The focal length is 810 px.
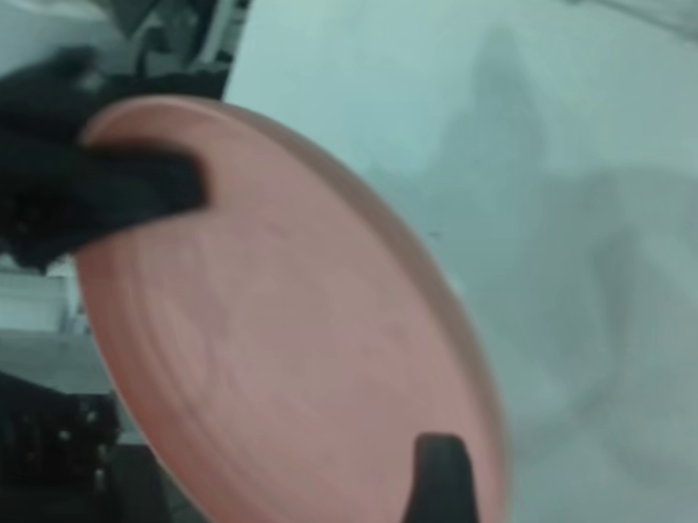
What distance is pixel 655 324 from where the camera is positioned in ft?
1.09

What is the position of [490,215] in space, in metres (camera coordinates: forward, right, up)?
(0.433, 0.075, 0.024)

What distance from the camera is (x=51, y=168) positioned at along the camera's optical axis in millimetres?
309

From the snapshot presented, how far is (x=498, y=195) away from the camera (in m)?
0.43

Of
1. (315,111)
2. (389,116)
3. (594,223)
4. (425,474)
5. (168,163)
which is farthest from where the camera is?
(315,111)

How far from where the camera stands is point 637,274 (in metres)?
0.34

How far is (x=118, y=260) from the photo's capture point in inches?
14.35

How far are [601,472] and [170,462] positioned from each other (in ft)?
0.64

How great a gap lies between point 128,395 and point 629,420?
224 millimetres

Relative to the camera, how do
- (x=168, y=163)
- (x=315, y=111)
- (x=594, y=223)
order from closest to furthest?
(x=168, y=163) → (x=594, y=223) → (x=315, y=111)

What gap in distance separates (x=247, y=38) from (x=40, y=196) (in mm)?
502

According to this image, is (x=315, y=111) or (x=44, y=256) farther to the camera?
(x=315, y=111)

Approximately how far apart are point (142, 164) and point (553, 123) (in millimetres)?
200

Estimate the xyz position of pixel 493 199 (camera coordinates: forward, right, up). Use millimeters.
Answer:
(432, 76, 33)

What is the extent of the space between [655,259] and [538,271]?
0.225 feet

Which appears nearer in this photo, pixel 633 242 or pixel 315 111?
pixel 633 242

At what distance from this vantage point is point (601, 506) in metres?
0.35

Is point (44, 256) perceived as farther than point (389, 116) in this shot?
No

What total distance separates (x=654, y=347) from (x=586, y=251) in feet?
0.19

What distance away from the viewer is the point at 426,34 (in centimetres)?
50.8

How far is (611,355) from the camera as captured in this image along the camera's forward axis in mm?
350

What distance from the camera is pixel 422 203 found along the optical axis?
0.49 metres

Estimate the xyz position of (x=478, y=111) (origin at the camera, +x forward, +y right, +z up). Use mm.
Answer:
(453, 71, 83)
